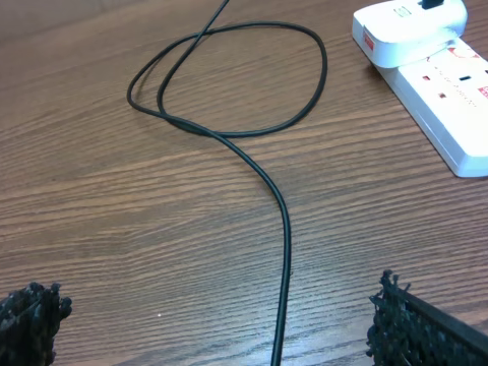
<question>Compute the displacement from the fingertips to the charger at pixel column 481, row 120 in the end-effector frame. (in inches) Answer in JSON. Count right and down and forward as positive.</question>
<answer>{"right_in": 6.7, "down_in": -0.7, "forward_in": 5.6}</answer>
